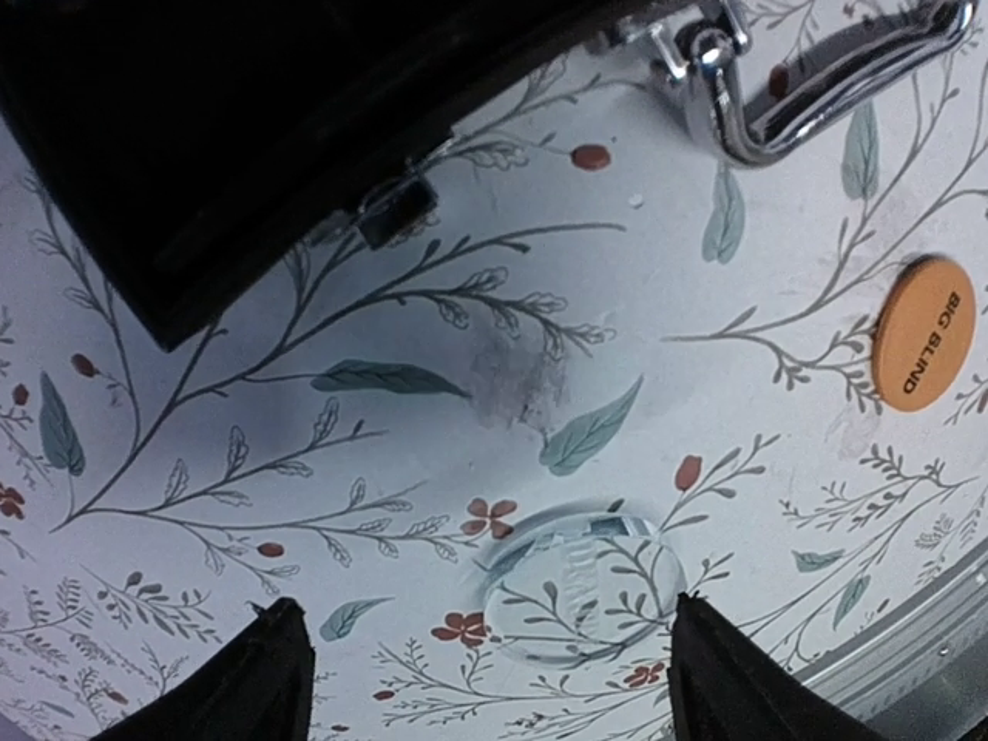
In gripper terms, how much left/right and up/down until the tool tip points at the orange disc?
Right by 0.128 m / up by 0.043 m.
How far is the orange disc from where the picture was taken?
0.119 m.
